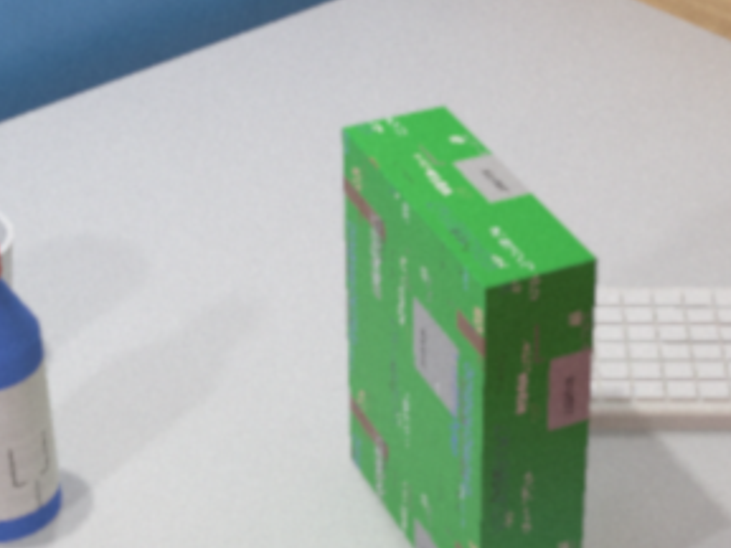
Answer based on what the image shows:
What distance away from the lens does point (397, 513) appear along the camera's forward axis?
103.7cm

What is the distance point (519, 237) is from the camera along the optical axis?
0.885 metres

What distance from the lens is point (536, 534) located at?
94.4 cm

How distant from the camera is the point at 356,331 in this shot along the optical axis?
40.49 inches

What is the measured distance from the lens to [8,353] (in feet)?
3.231

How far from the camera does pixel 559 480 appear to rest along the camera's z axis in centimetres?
93.2

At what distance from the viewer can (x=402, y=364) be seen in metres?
0.974
